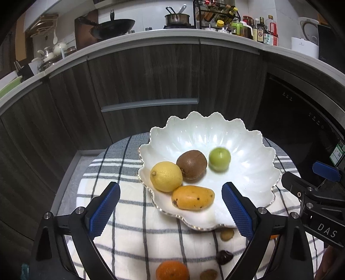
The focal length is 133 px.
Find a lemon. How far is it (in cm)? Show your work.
Location: (166, 176)
Endpoints: (159, 162), (173, 191)
Span in the image = √((173 − 159)² + (191 − 162)²) = 32 px
True span ≈ 5.4 cm
Depth = focal length × true span / span in the image = 133 × 5.4 / 32 = 22.4 cm
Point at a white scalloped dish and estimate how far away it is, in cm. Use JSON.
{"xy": [243, 140], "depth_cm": 29.9}
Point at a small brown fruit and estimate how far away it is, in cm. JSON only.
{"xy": [227, 234], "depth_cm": 16.8}
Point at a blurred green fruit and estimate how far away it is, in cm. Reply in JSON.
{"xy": [219, 159], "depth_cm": 25.8}
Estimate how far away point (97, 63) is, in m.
0.525
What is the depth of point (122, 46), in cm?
48.5
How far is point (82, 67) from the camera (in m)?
0.520
